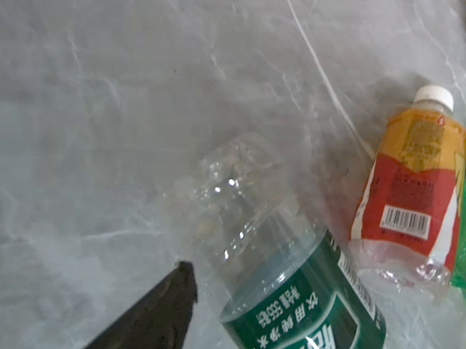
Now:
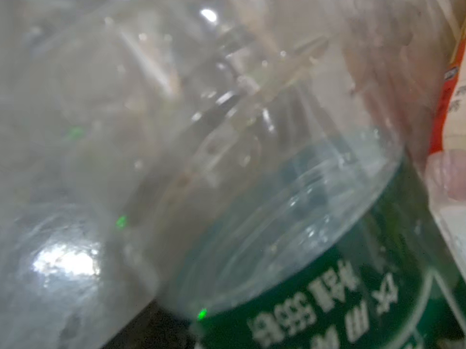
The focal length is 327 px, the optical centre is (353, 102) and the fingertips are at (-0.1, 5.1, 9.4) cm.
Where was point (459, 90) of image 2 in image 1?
[362, 205]
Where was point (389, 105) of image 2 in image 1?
[334, 212]
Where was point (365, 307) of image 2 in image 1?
[303, 306]
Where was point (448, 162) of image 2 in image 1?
[354, 245]
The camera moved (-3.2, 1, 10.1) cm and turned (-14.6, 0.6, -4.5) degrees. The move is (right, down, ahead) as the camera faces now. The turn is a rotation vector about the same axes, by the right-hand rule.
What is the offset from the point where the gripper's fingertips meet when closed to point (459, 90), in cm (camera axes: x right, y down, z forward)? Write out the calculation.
Same point in image 1: (362, 205)
Lens distortion: small
With the camera's turn undone = (362, 205) rotated by (14.6, -0.6, 4.5) degrees = (354, 119)
Disparity in x = 354 - 459 = -105 px
Pixels from centre = 354 - 353 = 1 px
Depth = (focal length · move right - pixels from centre · move ahead) / disparity = (327 · (-3.2) - 1 · 10.1) / (-105) = (-1046.4 - 10.1) / (-105) = -1056.5 / (-105) = 10.1 cm
Right of the camera = (x - centre x) · depth / focal length = (459 - 353) · 10.1 / 327 = 3.3 cm
Down from the camera = (y - centre y) · depth / focal length = (90 - 102) · 10.1 / 327 = -0.4 cm
From the fingertips = (right, down, depth) - fingertips = (3.3, -0.4, 10.1) - (-0.1, 5.1, 9.4) = (3.4, -5.5, 0.7) cm
Between the fingers? no
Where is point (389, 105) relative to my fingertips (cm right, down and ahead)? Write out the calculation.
Same point in image 1: (334, 212)
Lens distortion: small
With the camera's turn undone = (334, 212) rotated by (14.6, -0.6, 4.5) degrees = (327, 123)
Disparity in x = 327 - 389 = -62 px
Pixels from centre = 327 - 353 = -26 px
Depth = (focal length · move right - pixels from centre · move ahead) / disparity = (327 · (-3.2) - (-26) · 10.1) / (-62) = (-1046.4 - (-262.6)) / (-62) = -783.8 / (-62) = 12.6 cm
Right of the camera = (x - centre x) · depth / focal length = (389 - 353) · 12.6 / 327 = 1.4 cm
Down from the camera = (y - centre y) · depth / focal length = (105 - 102) · 12.6 / 327 = 0.1 cm
From the fingertips = (right, down, depth) - fingertips = (1.4, 0.1, 12.6) - (-0.1, 5.1, 9.4) = (1.5, -5.0, 3.2) cm
Between the fingers? no
